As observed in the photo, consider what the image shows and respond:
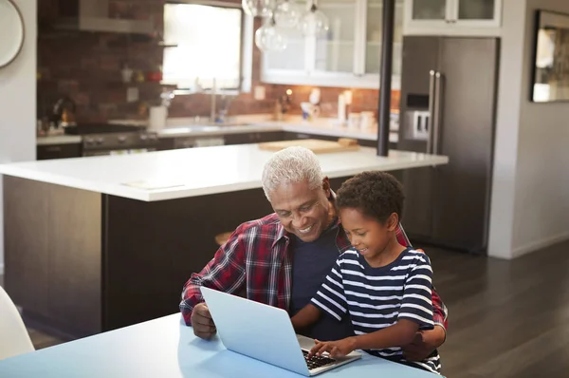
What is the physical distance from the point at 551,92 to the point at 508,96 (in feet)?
1.71

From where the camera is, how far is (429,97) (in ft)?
22.8

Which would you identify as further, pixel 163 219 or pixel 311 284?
pixel 163 219

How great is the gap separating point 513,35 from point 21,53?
11.8 feet

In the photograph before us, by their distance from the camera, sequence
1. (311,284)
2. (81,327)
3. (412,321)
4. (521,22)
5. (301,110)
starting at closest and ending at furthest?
(412,321) → (311,284) → (81,327) → (521,22) → (301,110)

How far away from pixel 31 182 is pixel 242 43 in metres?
4.42

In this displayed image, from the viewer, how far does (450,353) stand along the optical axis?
445cm

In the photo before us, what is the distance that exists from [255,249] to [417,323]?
652 mm

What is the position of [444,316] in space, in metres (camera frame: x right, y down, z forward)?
(0.45, 0.36, 2.40)

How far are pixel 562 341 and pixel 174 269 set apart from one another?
2.17 m

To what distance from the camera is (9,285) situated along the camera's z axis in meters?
4.83

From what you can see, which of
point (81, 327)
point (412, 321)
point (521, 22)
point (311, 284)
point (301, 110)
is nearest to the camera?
point (412, 321)

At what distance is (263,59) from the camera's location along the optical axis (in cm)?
881

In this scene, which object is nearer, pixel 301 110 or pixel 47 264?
pixel 47 264

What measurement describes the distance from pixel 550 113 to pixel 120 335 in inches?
214

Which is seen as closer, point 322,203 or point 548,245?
point 322,203

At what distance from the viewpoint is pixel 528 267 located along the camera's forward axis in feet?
21.2

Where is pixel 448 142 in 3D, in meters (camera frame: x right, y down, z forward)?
(1.32, -0.37, 6.89)

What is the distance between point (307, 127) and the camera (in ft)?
26.1

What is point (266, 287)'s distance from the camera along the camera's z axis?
2.63m

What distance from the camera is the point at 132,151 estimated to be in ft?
22.2

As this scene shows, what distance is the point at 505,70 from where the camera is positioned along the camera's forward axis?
6.59 meters

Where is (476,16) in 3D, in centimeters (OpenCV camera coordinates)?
(150, -135, 669)
